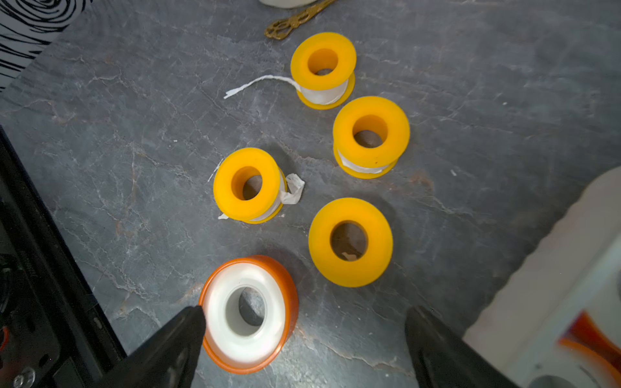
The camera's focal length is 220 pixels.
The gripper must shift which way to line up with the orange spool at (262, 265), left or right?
Left, as far as I can tell.
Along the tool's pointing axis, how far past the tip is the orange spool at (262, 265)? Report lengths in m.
Approximately 0.058 m.
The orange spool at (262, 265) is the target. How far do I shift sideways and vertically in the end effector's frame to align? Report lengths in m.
The gripper should go 0.032 m to the left and 0.028 m down.
